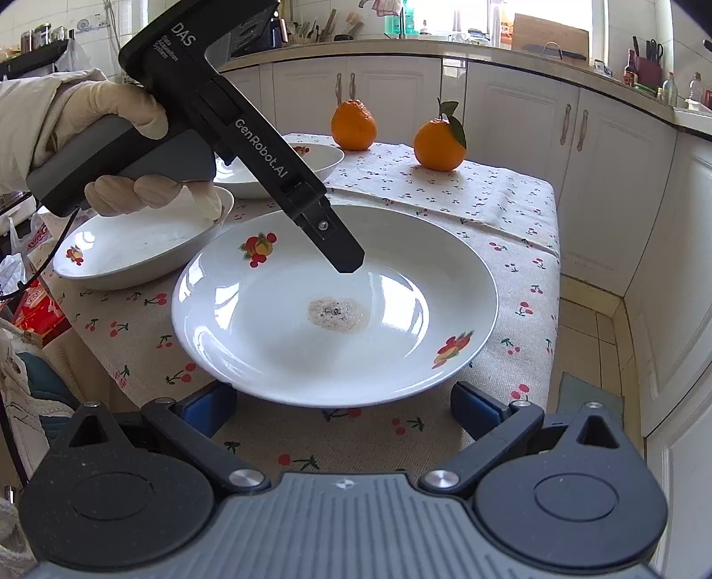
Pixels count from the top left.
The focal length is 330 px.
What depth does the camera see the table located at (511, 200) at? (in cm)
38.4 centimetres
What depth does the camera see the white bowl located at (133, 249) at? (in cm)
26.6 centimetres
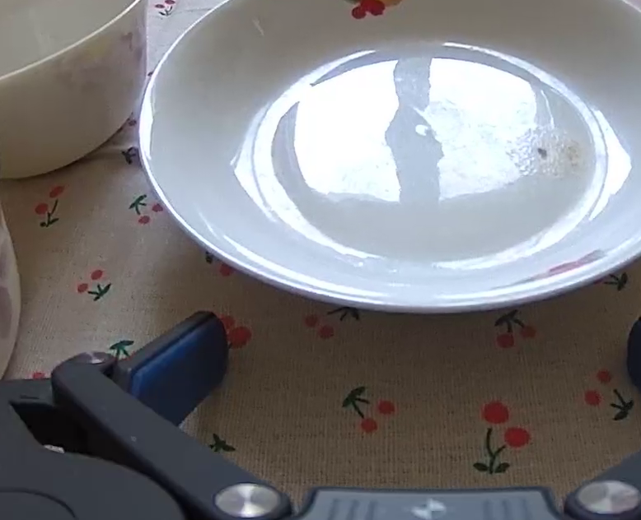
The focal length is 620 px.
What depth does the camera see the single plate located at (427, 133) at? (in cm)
21.0 centimetres
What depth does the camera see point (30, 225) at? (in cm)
20.1 centimetres
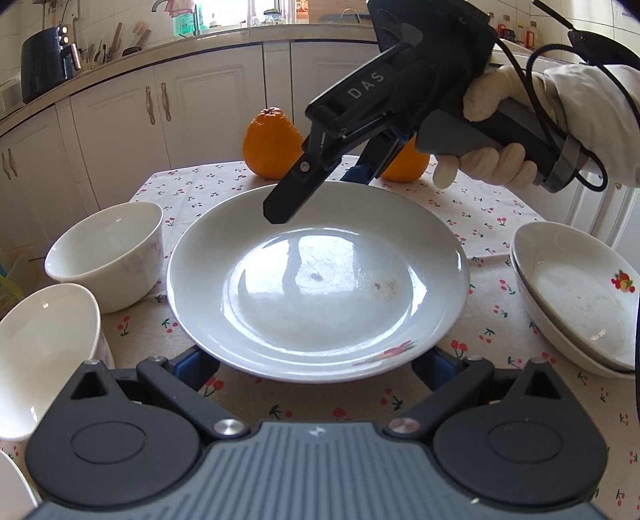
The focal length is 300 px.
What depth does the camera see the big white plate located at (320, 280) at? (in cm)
19.2 centimetres
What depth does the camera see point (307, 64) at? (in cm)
80.4 centimetres
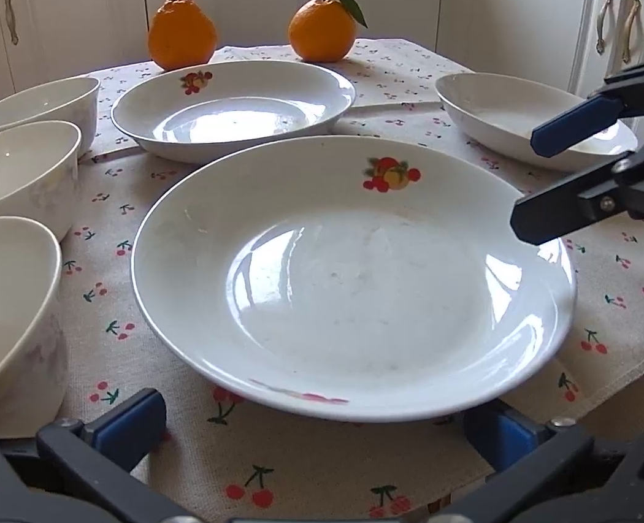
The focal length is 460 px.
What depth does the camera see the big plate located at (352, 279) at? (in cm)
20.1 centimetres
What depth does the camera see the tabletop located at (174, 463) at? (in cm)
13.4 centimetres
